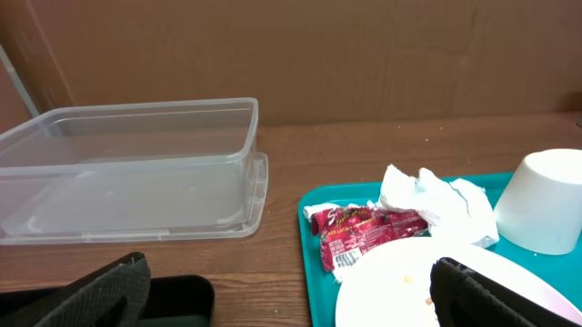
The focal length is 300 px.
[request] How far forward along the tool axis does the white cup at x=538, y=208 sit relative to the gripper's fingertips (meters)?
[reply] 0.164m
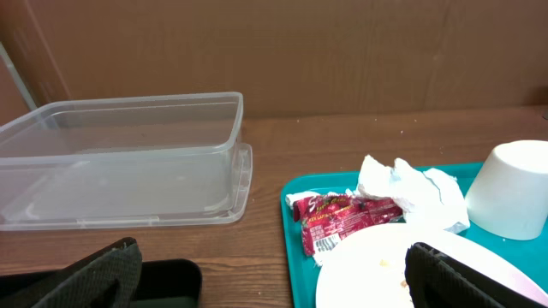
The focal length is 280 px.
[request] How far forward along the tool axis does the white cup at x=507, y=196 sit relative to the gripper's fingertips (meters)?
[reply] 0.164m
